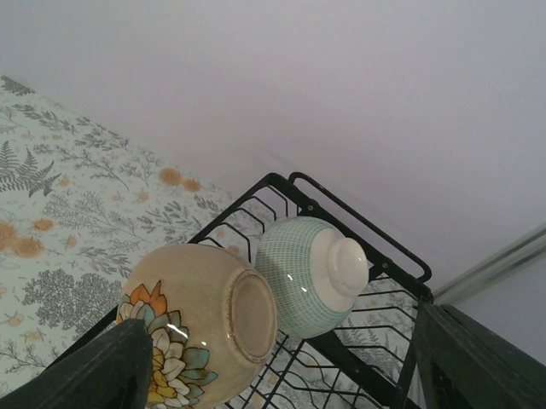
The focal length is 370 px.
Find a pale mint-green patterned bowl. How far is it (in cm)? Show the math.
Pixel: (311, 263)
Endpoints: (293, 217), (336, 326)
Size in the image = sqrt((336 - 293)^2 + (326 - 217)^2) = 117 px
Actual size ≈ 9.8 cm
Depth = focal length * actual size / size in the image = 370 * 9.8 / 117 = 31.0 cm
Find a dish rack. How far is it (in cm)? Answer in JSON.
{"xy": [344, 368], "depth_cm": 51.4}
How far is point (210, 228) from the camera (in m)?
0.307
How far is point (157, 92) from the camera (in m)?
0.569
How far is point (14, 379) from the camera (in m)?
0.390
